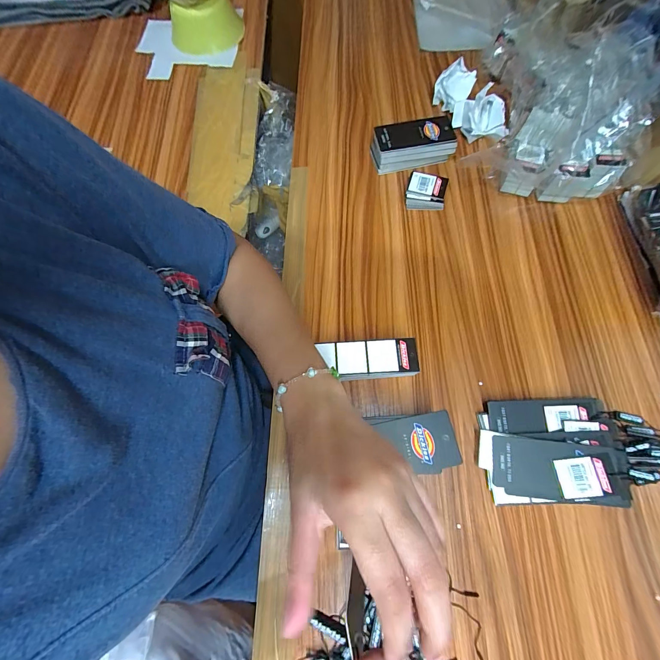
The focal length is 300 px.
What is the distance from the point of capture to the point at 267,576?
29.9 centimetres

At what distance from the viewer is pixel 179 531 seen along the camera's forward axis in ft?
0.675

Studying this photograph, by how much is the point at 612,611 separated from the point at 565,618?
0.042 m

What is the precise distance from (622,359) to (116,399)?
1.646 feet

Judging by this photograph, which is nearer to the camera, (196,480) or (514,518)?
(196,480)

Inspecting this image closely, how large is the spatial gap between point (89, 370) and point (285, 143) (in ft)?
1.706

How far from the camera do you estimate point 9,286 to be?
0.136 meters

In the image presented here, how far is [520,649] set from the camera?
0.275m

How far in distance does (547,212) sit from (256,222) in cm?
44.6

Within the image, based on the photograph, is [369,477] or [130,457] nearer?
[369,477]

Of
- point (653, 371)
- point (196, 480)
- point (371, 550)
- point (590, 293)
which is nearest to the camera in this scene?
point (371, 550)

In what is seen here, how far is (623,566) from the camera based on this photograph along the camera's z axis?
0.939 feet

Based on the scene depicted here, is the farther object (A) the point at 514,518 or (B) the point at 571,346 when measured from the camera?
(B) the point at 571,346

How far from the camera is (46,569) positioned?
148mm

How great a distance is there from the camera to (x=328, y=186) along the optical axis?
0.446 meters

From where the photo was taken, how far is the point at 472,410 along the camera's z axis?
13.29 inches

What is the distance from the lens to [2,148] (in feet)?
0.442

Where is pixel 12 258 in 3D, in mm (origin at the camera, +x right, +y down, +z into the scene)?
(-145, -32, 138)

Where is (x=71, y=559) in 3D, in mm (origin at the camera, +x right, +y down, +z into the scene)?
(-134, 119, 157)

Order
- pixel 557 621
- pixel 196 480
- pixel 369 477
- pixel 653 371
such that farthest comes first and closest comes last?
pixel 653 371 > pixel 557 621 > pixel 196 480 > pixel 369 477

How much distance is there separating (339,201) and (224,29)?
41.1 centimetres

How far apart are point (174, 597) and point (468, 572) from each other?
1.150ft

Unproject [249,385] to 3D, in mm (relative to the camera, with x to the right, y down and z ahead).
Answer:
(-97, 67, 367)
